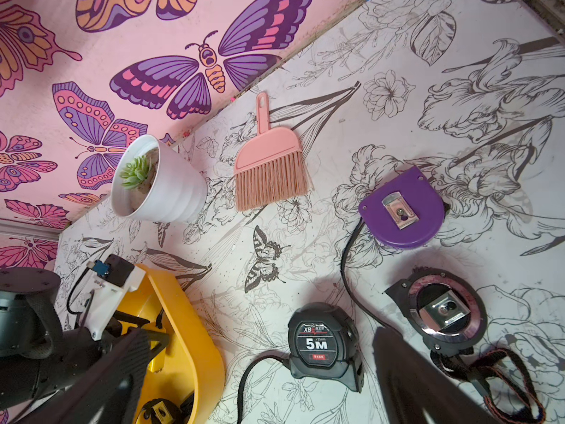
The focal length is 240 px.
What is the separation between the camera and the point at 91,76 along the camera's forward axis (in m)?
0.382

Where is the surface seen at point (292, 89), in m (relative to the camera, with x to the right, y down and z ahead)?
(0.014, -0.185, 0.385)

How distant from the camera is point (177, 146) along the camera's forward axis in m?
0.509

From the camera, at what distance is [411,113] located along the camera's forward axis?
0.290 metres

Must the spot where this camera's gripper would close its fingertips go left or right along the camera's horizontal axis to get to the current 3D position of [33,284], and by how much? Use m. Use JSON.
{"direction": "left", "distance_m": 0.221}

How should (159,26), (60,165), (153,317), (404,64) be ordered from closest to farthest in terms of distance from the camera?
(404,64) < (159,26) < (153,317) < (60,165)

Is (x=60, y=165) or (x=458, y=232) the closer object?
(x=458, y=232)

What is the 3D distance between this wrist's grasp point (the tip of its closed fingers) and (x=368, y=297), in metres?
0.201

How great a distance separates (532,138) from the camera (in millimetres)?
236

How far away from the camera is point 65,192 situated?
614mm

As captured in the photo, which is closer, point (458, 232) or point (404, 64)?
point (458, 232)

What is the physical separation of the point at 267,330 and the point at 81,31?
486 mm

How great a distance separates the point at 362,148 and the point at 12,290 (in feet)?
1.246

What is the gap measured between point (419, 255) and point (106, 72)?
533 millimetres

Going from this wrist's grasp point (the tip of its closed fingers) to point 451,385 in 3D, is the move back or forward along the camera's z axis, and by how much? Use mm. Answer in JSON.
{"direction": "back", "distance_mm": 25}

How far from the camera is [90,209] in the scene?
0.703 metres

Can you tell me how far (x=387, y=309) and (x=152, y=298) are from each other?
1.288 feet

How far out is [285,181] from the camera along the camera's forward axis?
13.40 inches

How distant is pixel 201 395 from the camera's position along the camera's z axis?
0.873 feet

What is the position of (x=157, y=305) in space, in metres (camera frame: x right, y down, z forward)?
(-0.228, 0.158, 0.416)

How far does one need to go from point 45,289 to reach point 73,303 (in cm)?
51.2

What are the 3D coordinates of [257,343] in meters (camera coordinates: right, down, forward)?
(-0.035, 0.161, 0.314)

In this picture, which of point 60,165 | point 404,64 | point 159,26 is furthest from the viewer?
point 60,165

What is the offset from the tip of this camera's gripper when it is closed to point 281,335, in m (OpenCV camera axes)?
(0.005, 0.095, 0.206)

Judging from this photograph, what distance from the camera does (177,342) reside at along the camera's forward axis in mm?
373

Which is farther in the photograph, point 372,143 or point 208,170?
point 208,170

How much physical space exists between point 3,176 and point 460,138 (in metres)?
0.896
